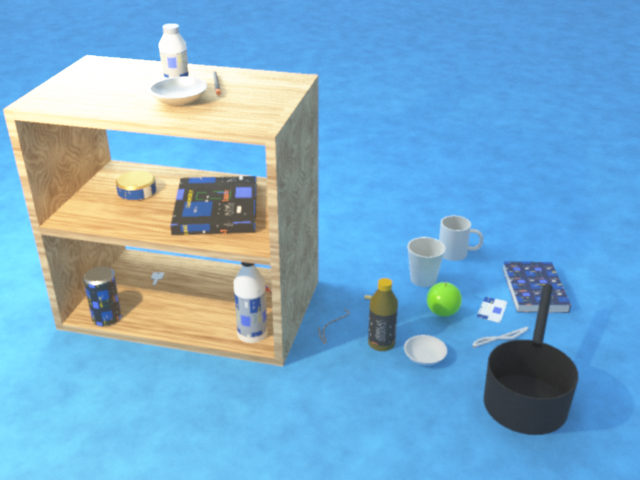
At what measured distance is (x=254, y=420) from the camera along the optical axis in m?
1.445

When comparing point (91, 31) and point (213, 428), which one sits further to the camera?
point (91, 31)

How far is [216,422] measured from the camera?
144.1 cm

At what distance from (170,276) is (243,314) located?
1.080 feet

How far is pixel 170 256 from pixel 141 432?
22.87 inches

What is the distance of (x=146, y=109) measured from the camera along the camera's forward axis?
1.400 m

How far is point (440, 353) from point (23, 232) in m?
1.181

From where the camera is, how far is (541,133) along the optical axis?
101.74 inches

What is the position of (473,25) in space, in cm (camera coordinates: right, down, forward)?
(75.6, -105.6, 367.3)

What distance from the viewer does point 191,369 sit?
5.145 feet

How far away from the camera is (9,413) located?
1.461m

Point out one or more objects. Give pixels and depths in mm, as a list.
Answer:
- bottle (383, 317): 1567 mm
- book (530, 285): 1784 mm

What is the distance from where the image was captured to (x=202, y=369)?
1.568 metres

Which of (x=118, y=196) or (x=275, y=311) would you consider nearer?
(x=275, y=311)

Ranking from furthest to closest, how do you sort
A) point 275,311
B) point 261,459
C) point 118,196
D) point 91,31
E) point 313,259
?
point 91,31
point 313,259
point 118,196
point 275,311
point 261,459

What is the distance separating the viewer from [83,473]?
1337 millimetres

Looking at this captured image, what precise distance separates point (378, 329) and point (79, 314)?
681 mm

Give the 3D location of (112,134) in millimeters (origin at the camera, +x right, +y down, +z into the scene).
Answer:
(-717, -365, 2577)
